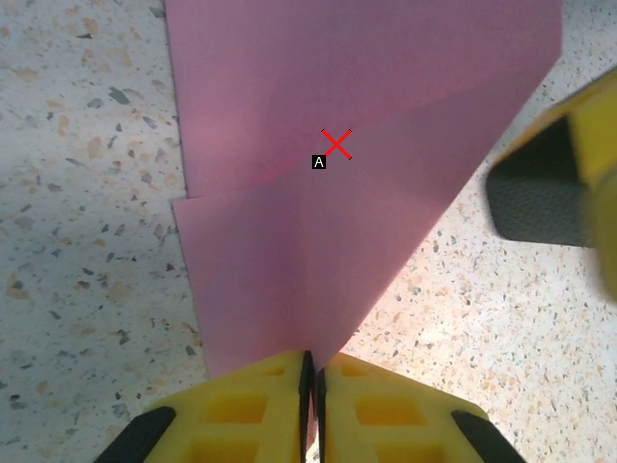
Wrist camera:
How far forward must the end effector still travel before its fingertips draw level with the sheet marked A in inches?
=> 2.4
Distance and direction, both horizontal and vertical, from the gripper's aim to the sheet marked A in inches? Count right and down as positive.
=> (+0.3, -1.6)
